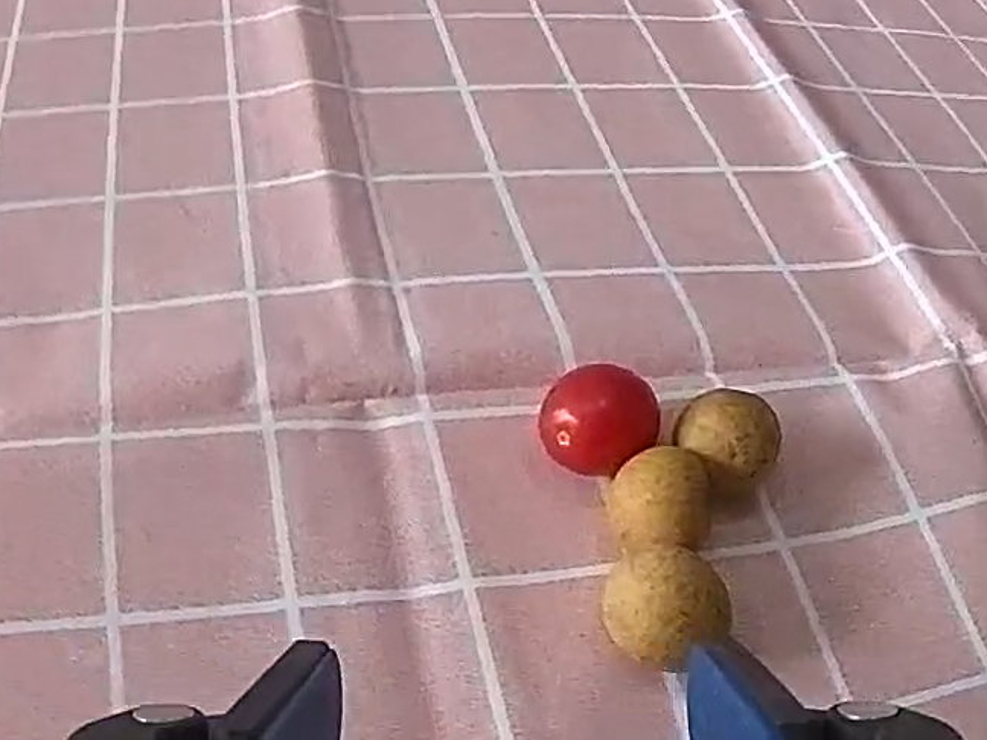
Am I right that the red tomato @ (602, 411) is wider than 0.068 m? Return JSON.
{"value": false}
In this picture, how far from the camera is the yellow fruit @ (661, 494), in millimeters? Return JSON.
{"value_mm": 247}
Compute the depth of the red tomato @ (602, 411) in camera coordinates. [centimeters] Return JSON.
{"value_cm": 25.9}
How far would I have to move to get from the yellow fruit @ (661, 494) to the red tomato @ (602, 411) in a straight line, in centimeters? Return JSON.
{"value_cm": 2.5}
